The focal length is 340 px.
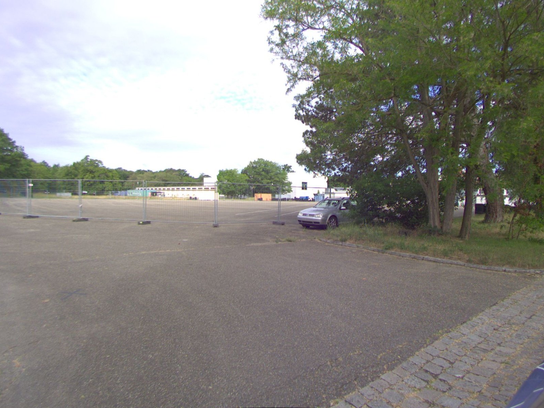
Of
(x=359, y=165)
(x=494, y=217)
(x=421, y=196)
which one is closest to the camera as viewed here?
(x=421, y=196)

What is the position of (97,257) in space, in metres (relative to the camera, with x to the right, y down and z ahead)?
(-3.93, 1.17, 7.67)

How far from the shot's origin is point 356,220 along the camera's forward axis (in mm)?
13908

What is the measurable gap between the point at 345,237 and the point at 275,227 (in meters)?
4.76

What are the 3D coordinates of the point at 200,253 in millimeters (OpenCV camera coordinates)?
(-1802, 1193, 8588)

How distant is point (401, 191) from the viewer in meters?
11.8

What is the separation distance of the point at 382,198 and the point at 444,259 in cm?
385

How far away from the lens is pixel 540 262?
303 inches

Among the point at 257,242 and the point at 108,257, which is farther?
the point at 257,242

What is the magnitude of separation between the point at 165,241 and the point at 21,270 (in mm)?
4236

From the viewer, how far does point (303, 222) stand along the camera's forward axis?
1545cm

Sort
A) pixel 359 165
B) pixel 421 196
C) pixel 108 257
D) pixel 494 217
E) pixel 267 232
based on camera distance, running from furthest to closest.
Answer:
pixel 359 165 → pixel 494 217 → pixel 267 232 → pixel 421 196 → pixel 108 257

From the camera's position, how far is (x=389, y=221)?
41.4ft

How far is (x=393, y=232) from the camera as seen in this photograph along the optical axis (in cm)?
1162

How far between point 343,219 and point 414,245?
4.63 m

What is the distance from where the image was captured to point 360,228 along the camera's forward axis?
11843mm

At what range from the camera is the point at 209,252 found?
8.57 meters

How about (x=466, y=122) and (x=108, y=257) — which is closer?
(x=108, y=257)

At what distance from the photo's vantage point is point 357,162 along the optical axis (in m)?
20.6

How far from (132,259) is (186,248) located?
189 cm

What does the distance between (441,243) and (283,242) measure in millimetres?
4692

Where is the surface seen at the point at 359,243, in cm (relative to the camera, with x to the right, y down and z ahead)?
(268, 118, 1031)

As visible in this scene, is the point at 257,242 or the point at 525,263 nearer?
the point at 525,263
